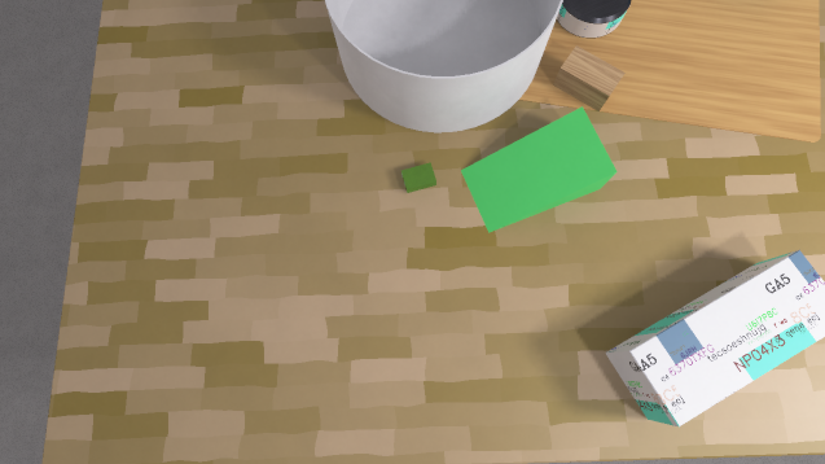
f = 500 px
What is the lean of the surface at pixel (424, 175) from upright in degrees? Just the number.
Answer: 90
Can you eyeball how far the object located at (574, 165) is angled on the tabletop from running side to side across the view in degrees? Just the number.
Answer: 22
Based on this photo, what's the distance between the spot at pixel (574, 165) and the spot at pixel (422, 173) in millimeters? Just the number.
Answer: 163
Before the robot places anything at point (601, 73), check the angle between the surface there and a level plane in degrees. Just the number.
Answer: 0
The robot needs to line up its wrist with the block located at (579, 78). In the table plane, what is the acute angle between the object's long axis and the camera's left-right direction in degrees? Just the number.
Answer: 35
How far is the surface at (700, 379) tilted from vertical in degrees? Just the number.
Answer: 90
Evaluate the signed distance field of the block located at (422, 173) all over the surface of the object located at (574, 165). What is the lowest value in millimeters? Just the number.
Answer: 32
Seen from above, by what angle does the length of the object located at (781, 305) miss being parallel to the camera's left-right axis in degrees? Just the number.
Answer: 29
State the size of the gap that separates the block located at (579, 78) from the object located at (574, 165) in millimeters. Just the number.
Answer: 37
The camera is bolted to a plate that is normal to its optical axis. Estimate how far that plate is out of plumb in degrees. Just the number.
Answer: 75
